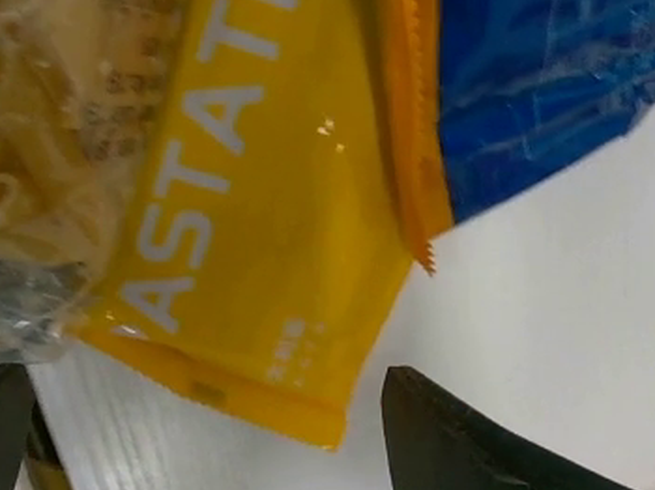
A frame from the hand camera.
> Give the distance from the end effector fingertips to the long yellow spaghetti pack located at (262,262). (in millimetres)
36 mm
